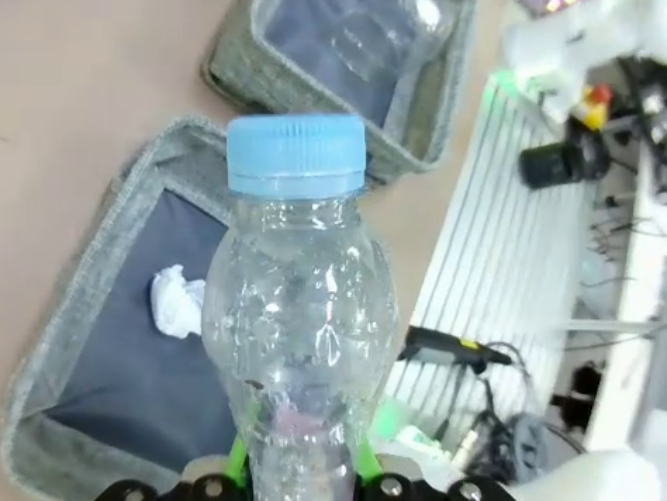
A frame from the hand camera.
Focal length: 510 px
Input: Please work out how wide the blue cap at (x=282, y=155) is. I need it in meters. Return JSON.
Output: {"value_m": 0.016}
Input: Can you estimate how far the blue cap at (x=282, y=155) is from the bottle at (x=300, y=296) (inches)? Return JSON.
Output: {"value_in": 1.1}
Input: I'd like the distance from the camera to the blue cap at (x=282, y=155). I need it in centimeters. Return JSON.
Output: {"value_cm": 9.8}
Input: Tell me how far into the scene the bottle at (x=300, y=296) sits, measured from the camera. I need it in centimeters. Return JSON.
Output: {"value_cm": 10.0}
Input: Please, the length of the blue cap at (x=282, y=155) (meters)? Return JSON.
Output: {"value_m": 0.029}
